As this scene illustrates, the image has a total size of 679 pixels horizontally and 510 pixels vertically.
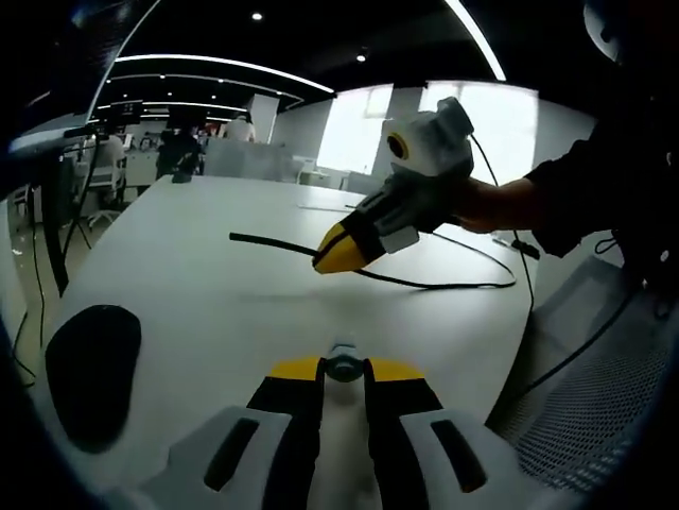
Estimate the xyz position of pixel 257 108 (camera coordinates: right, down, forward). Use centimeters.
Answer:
(-234.8, -403.5, 480.8)

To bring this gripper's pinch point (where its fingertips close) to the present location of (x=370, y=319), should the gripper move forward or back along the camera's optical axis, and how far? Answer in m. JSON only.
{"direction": "forward", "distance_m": 0.095}

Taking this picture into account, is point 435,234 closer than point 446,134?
No

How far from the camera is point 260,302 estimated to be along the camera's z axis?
0.626ft

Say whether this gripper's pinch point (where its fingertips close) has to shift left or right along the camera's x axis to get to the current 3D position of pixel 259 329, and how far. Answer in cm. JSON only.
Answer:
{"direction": "left", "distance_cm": 6.9}

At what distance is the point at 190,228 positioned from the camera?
298mm

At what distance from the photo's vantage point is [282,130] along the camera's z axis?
5650 mm

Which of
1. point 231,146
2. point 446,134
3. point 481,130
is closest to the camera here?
point 446,134

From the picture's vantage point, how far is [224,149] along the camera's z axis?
971 millimetres

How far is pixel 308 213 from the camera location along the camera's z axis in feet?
1.906

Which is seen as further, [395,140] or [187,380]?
[395,140]

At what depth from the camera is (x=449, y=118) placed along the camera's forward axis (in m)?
0.133

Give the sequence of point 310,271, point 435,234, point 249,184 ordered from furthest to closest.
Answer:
1. point 249,184
2. point 435,234
3. point 310,271

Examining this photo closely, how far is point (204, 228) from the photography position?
0.312m

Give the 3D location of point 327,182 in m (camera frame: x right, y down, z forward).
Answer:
(-0.289, -1.333, 3.829)

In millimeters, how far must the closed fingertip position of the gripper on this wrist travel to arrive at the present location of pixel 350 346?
12

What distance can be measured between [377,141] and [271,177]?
9.350 ft

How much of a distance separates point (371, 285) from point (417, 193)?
130 millimetres

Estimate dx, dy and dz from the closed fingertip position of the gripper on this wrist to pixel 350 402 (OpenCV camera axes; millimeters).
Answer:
(1, 32, 3)

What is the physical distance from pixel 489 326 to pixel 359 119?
437.5 cm

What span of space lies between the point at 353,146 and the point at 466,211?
417.0cm

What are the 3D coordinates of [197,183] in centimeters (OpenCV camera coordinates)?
(-55.6, -28.2, 69.3)

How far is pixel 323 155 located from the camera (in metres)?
4.518

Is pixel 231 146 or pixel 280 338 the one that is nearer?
pixel 280 338

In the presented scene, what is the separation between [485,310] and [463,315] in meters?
0.062

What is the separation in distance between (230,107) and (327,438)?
285.02 inches

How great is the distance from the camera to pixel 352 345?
0.421 ft
